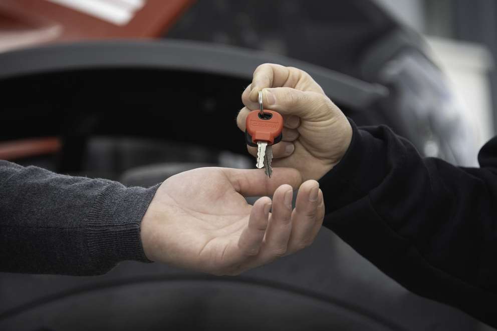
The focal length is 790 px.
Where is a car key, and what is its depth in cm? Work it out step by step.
Position in the image: (264, 133)
Edges: (261, 91), (269, 177)
Size in the image = √((269 − 261)² + (177 − 91)²) = 86 px
Physical size ≈ 6.7 cm
Distance from the camera = focal length × physical size ÷ size in the image = 790 × 6.7 ÷ 86 = 61.5 cm
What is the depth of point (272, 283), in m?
0.840
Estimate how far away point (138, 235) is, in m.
0.640
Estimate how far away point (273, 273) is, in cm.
84.8
